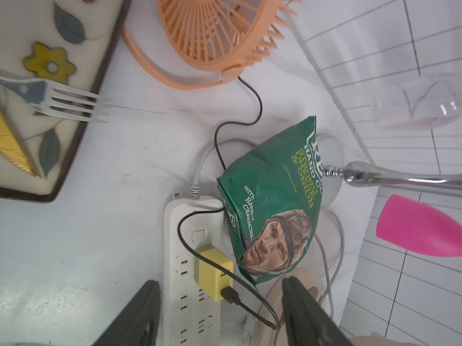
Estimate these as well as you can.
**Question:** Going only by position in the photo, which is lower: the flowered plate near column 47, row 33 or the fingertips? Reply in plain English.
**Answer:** The fingertips are lower in the photo.

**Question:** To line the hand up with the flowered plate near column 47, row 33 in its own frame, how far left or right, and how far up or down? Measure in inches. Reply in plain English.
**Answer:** The in-plane displacement from the gripper axis to the flowered plate near column 47, row 33 amounts to 5.0 inches to the left and 4.2 inches up.

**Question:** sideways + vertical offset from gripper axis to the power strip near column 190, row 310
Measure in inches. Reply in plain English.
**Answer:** The alignment correction needed for the power strip near column 190, row 310 in the end effector's frame is 0.9 inches to the left and 7.0 inches down.

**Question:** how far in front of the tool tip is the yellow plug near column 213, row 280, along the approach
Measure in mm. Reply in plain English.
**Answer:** Projected onto the approach axis, the distance from the fingertips to the yellow plug near column 213, row 280 comes to 84 millimetres.

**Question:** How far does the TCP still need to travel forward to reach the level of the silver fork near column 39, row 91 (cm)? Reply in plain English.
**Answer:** The gripper's remaining advance to be level with the silver fork near column 39, row 91 is 10.7 centimetres.

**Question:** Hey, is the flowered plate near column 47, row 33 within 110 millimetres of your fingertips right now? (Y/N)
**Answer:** N

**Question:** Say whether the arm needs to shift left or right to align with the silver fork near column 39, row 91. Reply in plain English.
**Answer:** To line up with the silver fork near column 39, row 91, the gripper must shift left.

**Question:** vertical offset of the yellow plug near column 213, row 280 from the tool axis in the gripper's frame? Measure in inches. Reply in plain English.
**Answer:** The gripper's vertical error to the yellow plug near column 213, row 280, expressed in its own frame, is 4.4 inches down.

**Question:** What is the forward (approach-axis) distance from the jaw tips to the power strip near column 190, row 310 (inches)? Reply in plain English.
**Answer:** Ignoring sideways offset, the power strip near column 190, row 310 is ahead of the fingertips along the gripper's pointing direction by 3.6 inches.

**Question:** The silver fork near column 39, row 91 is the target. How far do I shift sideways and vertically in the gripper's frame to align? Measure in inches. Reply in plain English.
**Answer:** In the gripper's frame, pointing the fingers straight at the silver fork near column 39, row 91 calls for a shift of 5.2 inches to the left and 2.7 inches up.

